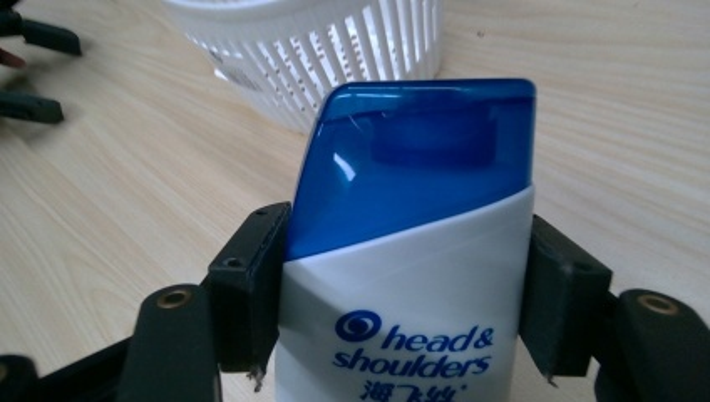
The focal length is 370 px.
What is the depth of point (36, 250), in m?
0.257
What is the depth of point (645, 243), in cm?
16.0
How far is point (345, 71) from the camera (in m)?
0.174
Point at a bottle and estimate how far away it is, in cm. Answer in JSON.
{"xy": [437, 344], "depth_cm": 7.5}
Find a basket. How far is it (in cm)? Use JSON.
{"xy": [288, 47], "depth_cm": 15.8}
